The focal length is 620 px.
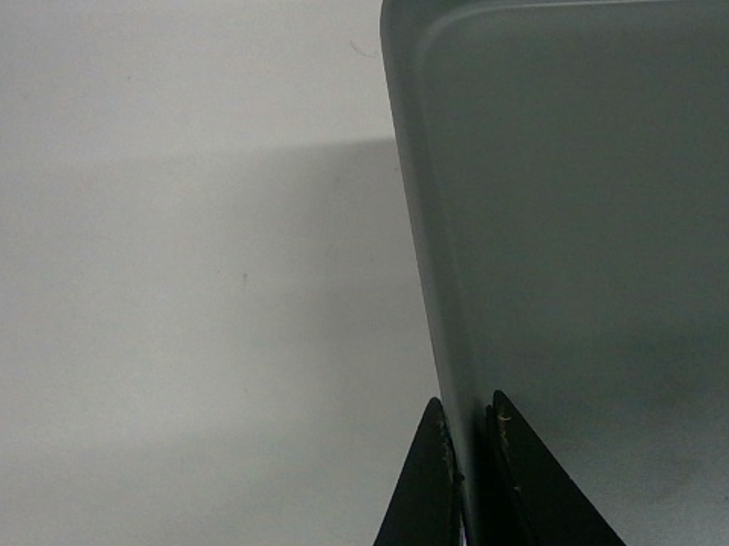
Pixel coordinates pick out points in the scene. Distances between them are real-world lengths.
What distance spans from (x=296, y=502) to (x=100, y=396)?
6.6 centimetres

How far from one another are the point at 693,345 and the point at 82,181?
7.96 inches

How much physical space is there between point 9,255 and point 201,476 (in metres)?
0.104

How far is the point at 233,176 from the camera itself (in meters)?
0.220

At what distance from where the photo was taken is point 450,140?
134mm

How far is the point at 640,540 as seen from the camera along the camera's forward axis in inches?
3.55

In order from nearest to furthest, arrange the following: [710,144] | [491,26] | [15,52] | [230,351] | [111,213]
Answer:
[710,144] → [491,26] → [230,351] → [111,213] → [15,52]

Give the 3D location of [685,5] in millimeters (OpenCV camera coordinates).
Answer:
(85, -71, 156)

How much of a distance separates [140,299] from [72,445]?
47 mm

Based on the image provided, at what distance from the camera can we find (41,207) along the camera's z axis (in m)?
0.218

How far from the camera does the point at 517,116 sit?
138 millimetres

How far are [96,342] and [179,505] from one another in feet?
0.192

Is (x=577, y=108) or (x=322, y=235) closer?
(x=577, y=108)

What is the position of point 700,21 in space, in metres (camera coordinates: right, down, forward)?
(0.087, -0.066, 0.153)

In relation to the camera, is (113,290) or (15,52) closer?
(113,290)

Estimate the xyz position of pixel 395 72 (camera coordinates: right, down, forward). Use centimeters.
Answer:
(0.7, -4.6, 13.8)

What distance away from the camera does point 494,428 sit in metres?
0.085

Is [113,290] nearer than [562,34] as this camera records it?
No

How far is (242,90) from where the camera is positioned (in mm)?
243

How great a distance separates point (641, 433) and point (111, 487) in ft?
0.443

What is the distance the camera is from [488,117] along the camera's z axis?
138mm

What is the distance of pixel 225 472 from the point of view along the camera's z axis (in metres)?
0.165

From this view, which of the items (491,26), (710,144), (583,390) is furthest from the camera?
(491,26)
